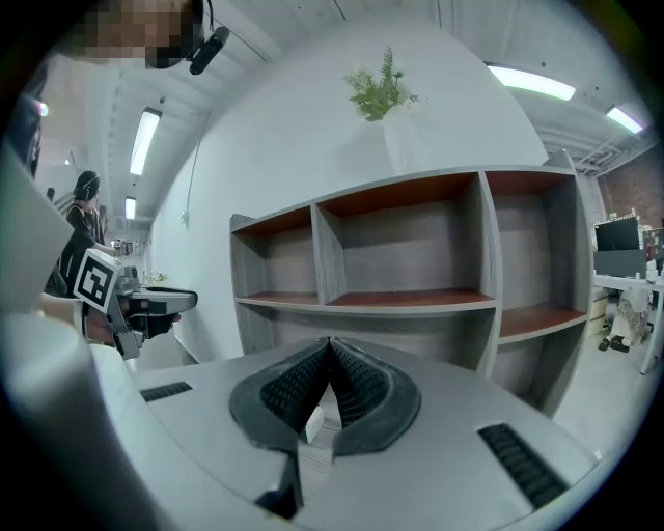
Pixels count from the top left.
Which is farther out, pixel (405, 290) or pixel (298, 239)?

pixel (298, 239)

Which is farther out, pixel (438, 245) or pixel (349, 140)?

pixel (349, 140)

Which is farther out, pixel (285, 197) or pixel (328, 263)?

pixel (285, 197)

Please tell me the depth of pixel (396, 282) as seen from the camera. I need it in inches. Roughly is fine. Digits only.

14

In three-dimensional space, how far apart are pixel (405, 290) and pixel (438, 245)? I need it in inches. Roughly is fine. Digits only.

5

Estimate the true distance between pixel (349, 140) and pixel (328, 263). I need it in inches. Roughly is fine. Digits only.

15

